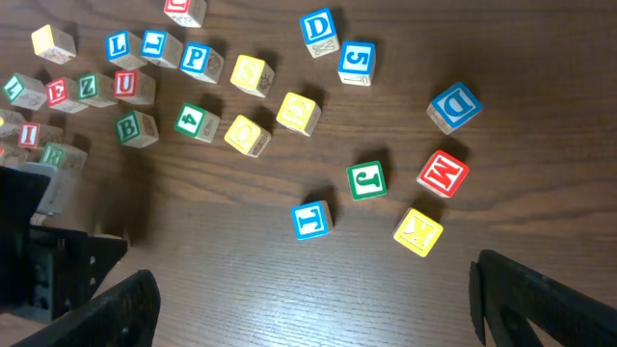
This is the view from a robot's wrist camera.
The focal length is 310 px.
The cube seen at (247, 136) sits 22.8 cm from the gripper's fingertips.
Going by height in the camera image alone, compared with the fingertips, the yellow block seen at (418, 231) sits higher.
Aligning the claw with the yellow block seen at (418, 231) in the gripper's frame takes 9.4 cm to the right and 8.2 cm down.
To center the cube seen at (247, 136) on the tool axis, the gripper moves 5.8 cm to the left and 2.4 cm down.
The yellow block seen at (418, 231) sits 19.1 cm from the gripper's fingertips.
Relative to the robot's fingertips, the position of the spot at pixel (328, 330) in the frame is lower.
